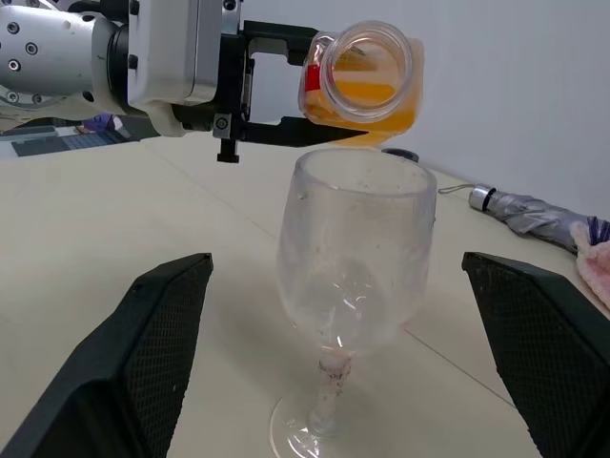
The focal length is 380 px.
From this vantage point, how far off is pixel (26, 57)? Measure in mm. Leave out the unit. 194
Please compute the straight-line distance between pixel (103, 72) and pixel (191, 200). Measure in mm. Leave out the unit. 305
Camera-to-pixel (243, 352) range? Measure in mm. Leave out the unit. 280
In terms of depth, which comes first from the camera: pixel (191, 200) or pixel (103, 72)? pixel (103, 72)
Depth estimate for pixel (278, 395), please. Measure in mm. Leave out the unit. 251
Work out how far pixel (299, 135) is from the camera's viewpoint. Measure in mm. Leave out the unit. 203
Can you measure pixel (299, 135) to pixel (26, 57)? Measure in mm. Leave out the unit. 149
